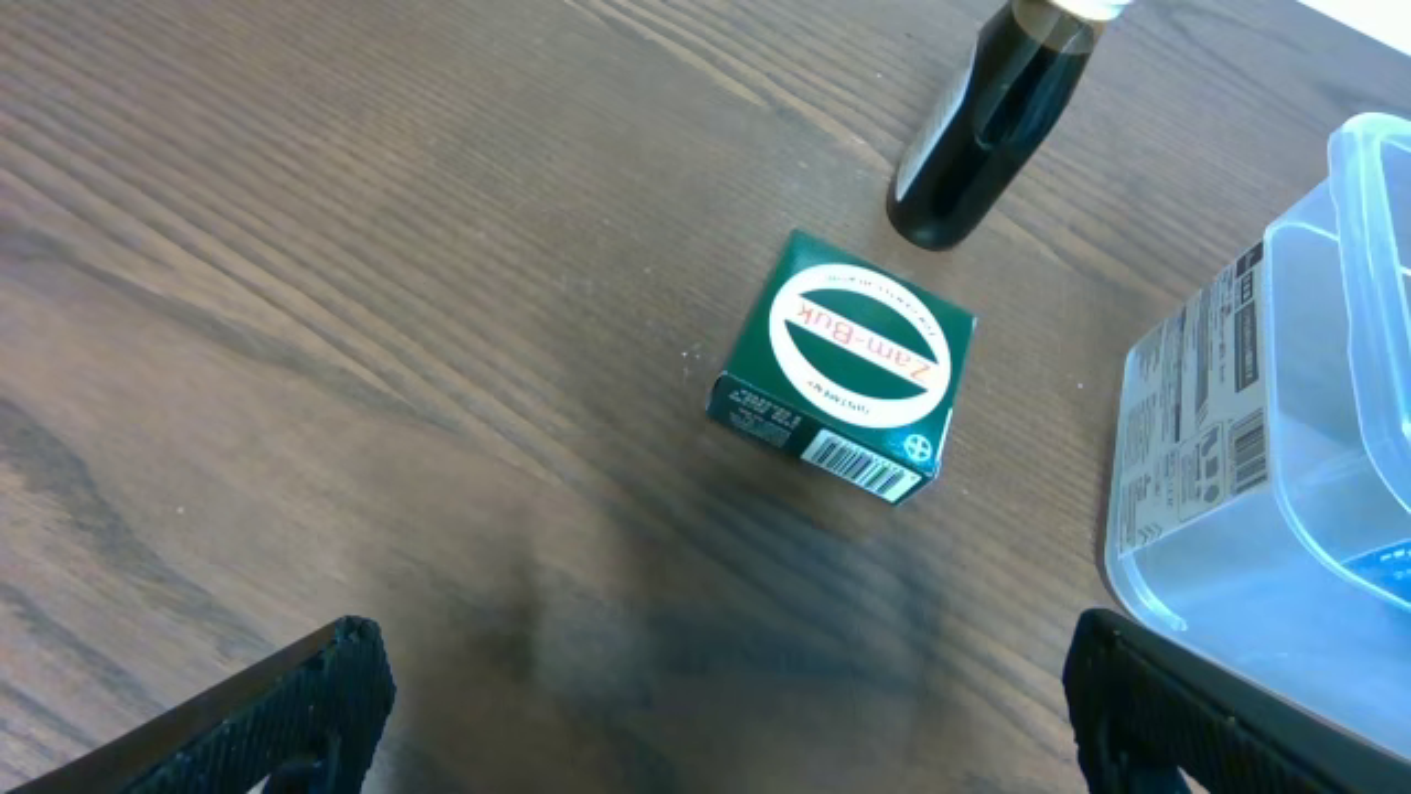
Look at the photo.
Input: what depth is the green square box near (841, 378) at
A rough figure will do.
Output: 8 inches
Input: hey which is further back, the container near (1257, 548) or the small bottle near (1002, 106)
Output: the small bottle
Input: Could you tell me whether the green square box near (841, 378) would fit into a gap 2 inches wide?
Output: no
